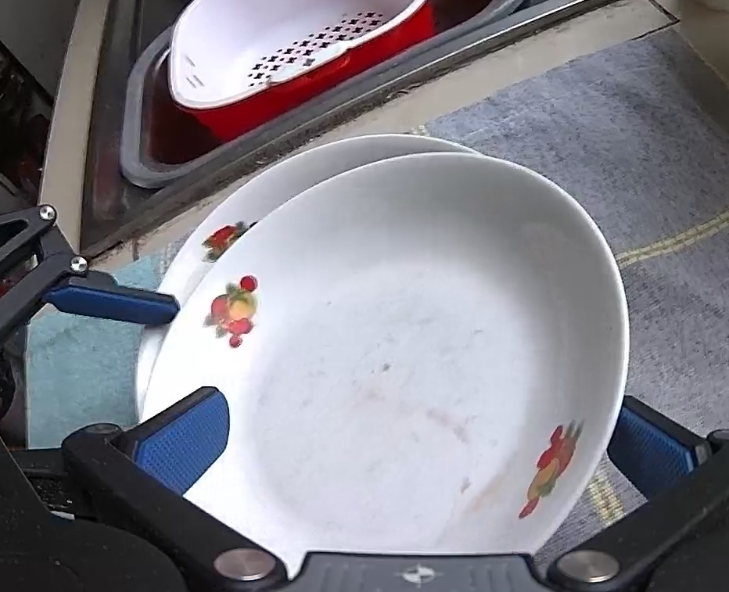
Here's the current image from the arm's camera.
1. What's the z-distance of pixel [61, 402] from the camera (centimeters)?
30.1
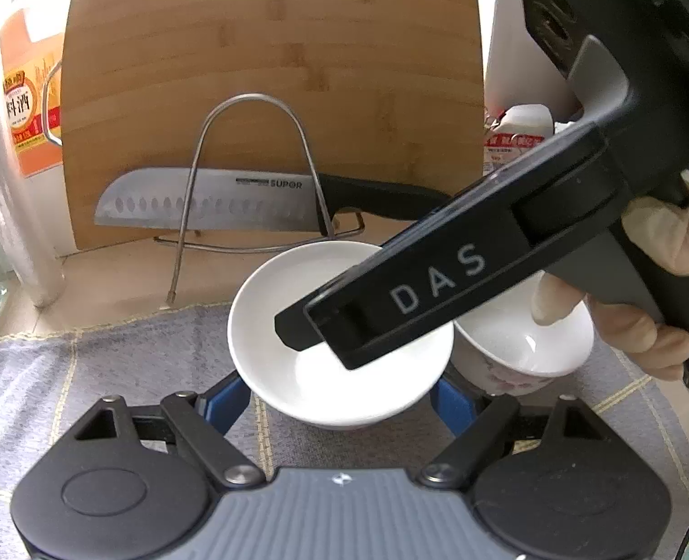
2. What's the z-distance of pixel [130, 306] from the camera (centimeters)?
24.3
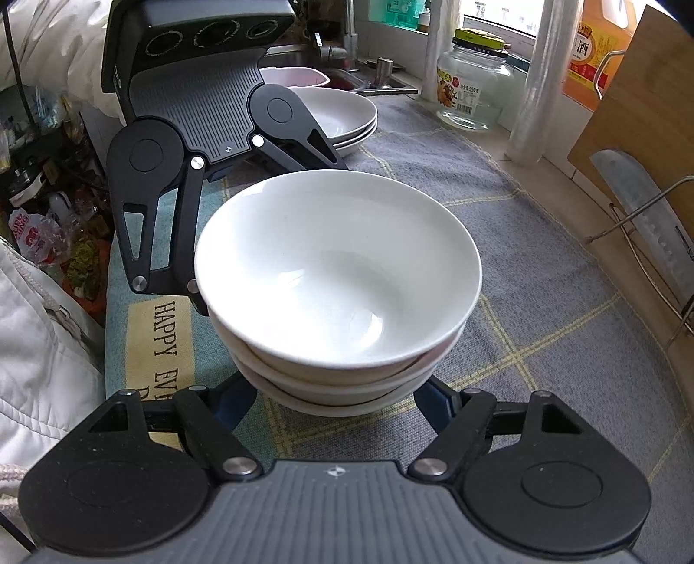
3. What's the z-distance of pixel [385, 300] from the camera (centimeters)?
14.7
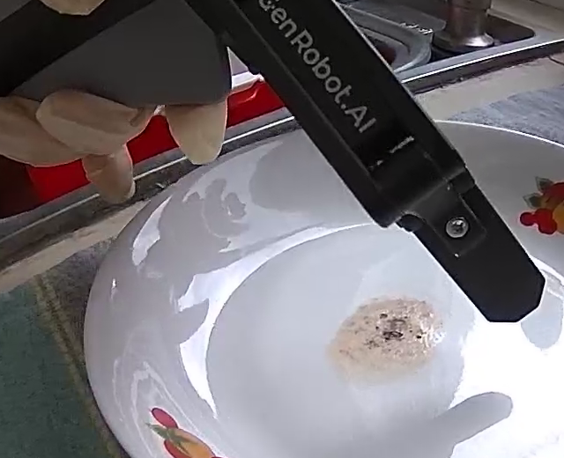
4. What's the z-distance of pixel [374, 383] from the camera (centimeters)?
16.5
